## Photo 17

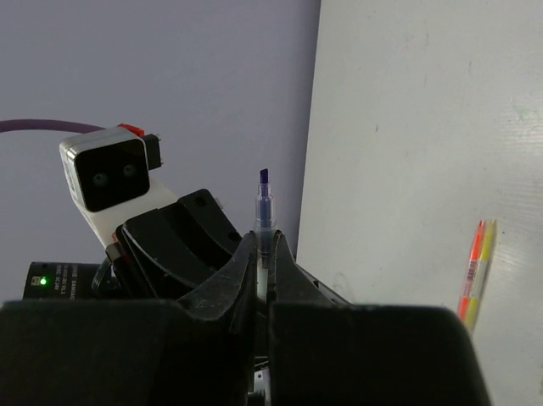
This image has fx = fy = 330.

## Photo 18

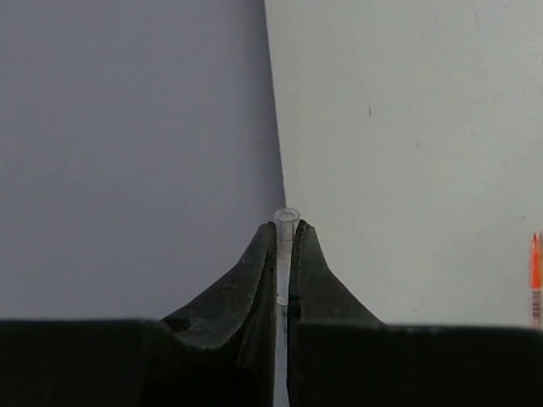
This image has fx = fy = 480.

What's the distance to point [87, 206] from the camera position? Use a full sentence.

Point [87, 206] appears at a camera distance of 655 mm.

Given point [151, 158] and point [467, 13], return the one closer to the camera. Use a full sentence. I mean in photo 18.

For point [151, 158] versus point [467, 13], closer to the camera is point [467, 13].

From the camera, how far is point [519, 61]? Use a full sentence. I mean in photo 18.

Point [519, 61] lies at roughly 356 mm from the camera.

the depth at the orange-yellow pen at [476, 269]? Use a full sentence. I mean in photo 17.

The photo places the orange-yellow pen at [476, 269] at a depth of 380 mm.

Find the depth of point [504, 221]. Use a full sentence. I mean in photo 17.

The scene depth at point [504, 221] is 357 mm.

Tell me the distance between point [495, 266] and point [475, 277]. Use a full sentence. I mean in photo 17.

From point [495, 266] to point [475, 277] it is 26 mm.

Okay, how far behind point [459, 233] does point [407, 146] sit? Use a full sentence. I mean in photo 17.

Point [407, 146] sits deeper in the scene than point [459, 233], by 75 mm.

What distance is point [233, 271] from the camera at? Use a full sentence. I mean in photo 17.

Seen from the camera, point [233, 271] lies at a depth of 99 mm.

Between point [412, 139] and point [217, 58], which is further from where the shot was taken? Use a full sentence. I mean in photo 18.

Comparing point [217, 58] with point [412, 139], the object at greater depth is point [217, 58].

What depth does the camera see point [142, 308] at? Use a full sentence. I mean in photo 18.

From the lens, point [142, 308] is about 705 mm away.

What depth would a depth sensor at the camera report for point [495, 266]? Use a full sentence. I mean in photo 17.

The camera's distance to point [495, 266] comes out to 366 mm.

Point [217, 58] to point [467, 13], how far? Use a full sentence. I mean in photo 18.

The Euclidean distance from point [217, 58] to point [467, 13] measures 409 mm.

